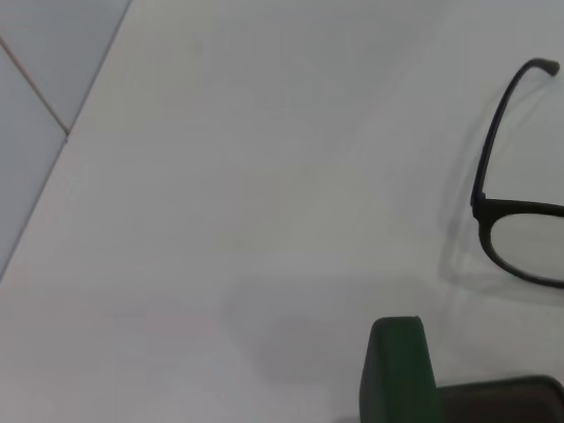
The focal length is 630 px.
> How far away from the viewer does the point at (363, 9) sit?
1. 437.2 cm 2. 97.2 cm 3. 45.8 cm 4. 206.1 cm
3
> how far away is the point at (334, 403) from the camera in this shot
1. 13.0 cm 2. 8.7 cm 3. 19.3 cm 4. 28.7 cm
4
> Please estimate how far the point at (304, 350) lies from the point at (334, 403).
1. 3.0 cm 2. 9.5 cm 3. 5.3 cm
1
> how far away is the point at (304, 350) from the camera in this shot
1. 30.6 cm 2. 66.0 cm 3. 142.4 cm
1
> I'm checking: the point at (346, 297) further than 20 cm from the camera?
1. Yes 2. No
1
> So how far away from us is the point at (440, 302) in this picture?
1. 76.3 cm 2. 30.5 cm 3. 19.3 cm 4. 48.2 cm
2
